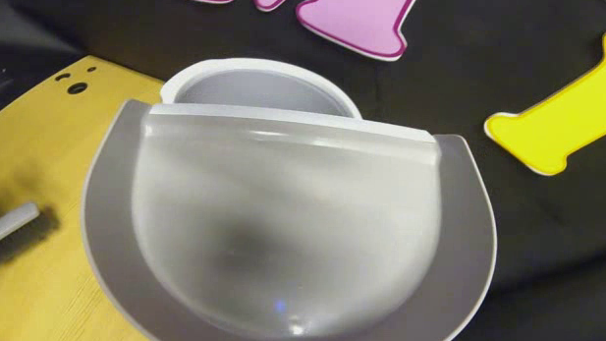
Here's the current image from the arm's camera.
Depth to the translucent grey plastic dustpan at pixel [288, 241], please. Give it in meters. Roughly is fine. 0.16 m.
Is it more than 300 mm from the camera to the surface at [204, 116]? Nope.
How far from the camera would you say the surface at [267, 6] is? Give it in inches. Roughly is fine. 14 in.
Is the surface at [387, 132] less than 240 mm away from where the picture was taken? Yep.
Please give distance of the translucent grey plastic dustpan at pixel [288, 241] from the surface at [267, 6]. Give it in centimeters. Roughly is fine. 35 cm.
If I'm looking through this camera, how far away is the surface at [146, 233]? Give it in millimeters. 150 mm.
